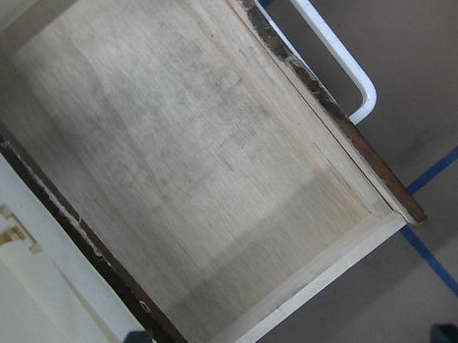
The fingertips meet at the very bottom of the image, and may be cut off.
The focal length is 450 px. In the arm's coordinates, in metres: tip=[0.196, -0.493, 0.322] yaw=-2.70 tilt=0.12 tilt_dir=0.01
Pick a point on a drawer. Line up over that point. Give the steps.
Drawer: pixel (119, 63)
Going straight down, the gripper lands at: (299, 231)
Gap right in the image ≈ -0.143 m
Gap up in the image ≈ 0.138 m
Image right, in the arm's axes = (cos(yaw), sin(yaw)) = (cos(-2.70), sin(-2.70)) = (-0.904, -0.427)
Image up, in the arm's axes = (-sin(yaw), cos(yaw)) = (0.427, -0.904)
Move = gap right · image right + gap up · image up = -0.143 · (-0.904, -0.427) + 0.138 · (0.427, -0.904) = (0.188, -0.064) m
Target = tip + move = (0.196, -0.493) + (0.188, -0.064) = (0.384, -0.557) m
Distance to move = √(0.188² + (-0.064)²) = 0.199 m
Lined up already (within 0.02 m)? 0.199 ≥ 0.02, so no
